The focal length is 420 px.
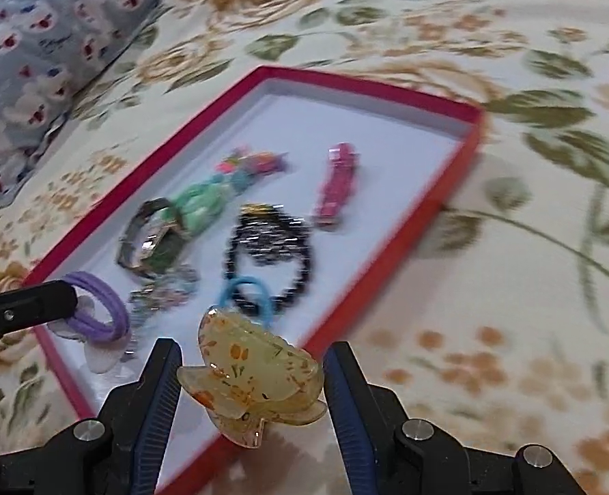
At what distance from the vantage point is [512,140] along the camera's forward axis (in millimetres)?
265

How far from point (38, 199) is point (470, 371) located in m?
0.502

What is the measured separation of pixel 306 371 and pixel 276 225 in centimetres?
14.3

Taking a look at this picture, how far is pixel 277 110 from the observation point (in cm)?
35.1

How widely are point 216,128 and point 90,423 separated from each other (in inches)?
12.29

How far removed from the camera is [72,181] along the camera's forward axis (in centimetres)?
43.8

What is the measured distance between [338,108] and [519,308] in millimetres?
213

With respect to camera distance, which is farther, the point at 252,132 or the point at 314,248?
the point at 252,132

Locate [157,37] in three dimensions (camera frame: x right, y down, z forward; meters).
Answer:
(-0.239, -0.356, 0.614)

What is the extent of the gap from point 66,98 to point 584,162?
0.687m

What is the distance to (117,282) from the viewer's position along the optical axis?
27.6cm

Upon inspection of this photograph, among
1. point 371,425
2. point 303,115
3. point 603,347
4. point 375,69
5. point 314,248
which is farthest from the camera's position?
point 375,69

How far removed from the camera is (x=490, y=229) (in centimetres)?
22.2

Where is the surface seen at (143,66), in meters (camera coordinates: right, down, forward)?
(-0.249, -0.290, 0.589)

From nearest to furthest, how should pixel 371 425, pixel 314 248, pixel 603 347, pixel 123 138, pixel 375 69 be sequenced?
pixel 371 425 < pixel 603 347 < pixel 314 248 < pixel 375 69 < pixel 123 138

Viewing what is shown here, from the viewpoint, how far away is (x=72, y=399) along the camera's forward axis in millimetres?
191

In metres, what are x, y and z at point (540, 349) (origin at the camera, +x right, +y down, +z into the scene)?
(0.110, 0.046, 0.169)

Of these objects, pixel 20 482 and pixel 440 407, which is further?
pixel 440 407

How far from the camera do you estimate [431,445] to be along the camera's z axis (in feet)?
0.247

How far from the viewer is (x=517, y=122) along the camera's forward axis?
0.274 m

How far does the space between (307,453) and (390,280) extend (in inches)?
3.88

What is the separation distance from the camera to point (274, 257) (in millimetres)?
247

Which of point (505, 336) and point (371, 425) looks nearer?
point (371, 425)
